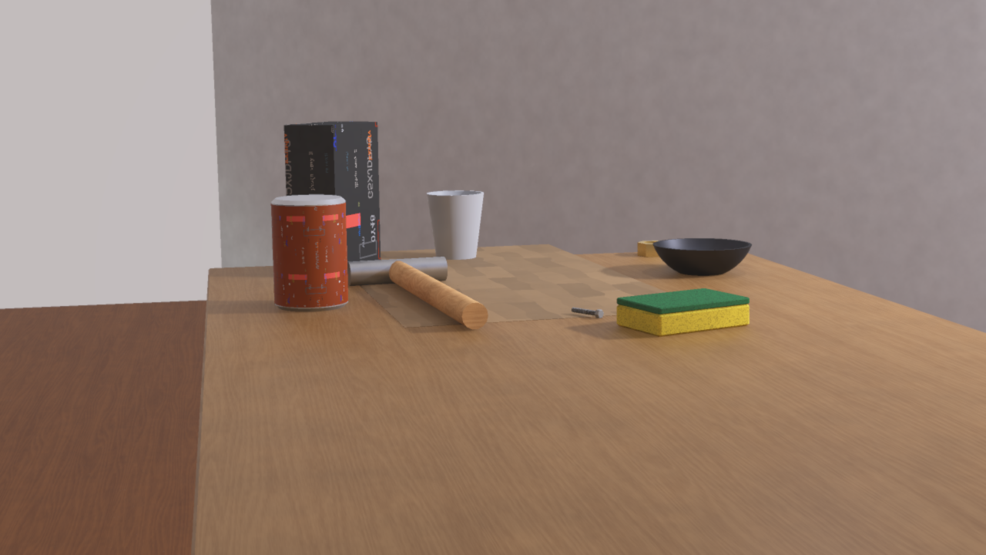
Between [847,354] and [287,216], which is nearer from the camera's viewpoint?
[847,354]

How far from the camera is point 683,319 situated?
1.194 meters

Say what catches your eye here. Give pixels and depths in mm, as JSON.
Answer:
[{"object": "cup", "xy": [455, 222], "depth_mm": 1678}, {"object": "can", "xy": [310, 253], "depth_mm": 1319}]

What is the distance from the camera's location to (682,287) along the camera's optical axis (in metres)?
1.454

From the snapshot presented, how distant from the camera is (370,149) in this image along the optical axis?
63.36 inches

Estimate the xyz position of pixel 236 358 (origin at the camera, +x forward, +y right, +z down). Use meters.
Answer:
(1.114, -0.212, 0.067)

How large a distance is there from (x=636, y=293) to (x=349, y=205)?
366 mm

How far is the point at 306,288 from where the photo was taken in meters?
1.324

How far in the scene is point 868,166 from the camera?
3.869 metres

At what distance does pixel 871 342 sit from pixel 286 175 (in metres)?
0.716

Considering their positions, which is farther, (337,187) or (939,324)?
(337,187)

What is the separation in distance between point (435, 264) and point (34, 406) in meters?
2.842

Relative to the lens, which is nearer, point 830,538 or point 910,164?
point 830,538

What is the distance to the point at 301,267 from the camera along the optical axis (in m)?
1.321

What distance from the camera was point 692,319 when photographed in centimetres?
119.9

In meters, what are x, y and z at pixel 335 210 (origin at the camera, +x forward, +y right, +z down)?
(1.327, -0.155, -0.066)

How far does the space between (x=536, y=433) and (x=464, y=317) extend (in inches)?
14.05

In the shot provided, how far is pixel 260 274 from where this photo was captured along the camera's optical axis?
5.216 feet
